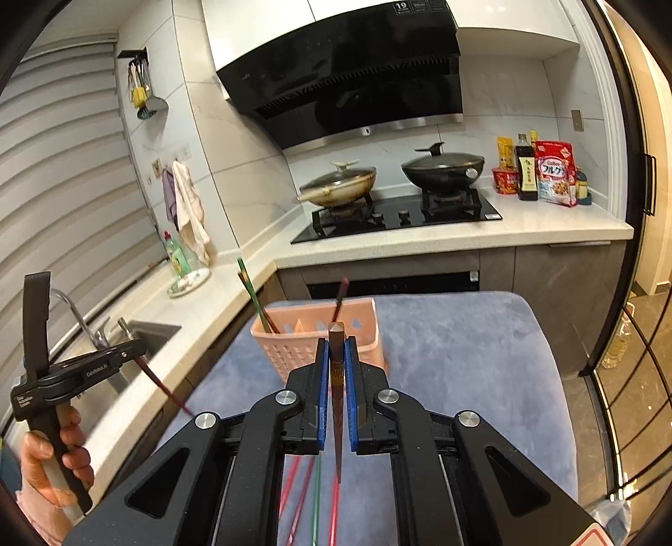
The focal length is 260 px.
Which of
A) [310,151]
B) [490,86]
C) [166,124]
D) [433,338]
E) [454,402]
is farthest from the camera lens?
[310,151]

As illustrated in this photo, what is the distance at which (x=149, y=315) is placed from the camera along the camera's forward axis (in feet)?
2.571

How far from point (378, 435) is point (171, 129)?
1119 millimetres

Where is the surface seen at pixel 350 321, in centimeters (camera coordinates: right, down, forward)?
(2.0, 6.2, 40.3)

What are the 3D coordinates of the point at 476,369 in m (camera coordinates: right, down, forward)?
(0.232, 0.145, 0.373)

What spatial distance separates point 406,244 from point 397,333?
0.320m

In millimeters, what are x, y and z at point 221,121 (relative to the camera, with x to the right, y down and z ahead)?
(-461, -634, 810)

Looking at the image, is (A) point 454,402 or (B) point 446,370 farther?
(B) point 446,370

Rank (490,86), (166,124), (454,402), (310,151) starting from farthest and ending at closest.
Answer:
(310,151)
(490,86)
(166,124)
(454,402)

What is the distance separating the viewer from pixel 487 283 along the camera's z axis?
0.730 meters

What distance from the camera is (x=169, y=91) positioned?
630 mm

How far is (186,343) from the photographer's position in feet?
1.818

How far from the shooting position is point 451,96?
79.4 centimetres

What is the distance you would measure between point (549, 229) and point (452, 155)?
427 mm

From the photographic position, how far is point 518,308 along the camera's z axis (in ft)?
1.486

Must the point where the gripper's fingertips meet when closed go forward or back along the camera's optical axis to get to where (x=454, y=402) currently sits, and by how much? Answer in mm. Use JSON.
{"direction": "forward", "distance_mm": 207}

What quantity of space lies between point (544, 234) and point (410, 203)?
57.4 cm

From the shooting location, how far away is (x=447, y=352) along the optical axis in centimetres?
42.6

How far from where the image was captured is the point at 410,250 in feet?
2.420

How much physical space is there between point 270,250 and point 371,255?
0.406m

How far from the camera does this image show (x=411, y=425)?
0.204 ft

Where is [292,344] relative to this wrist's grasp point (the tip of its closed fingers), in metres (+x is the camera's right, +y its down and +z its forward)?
(-0.065, 0.052, 0.233)

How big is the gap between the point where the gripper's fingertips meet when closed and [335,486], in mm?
274

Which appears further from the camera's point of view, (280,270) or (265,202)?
(265,202)

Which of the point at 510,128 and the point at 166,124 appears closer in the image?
the point at 166,124

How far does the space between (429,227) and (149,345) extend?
998mm

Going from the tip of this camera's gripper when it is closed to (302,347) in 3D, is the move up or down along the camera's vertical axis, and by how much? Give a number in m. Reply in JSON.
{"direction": "down", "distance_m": 0.057}
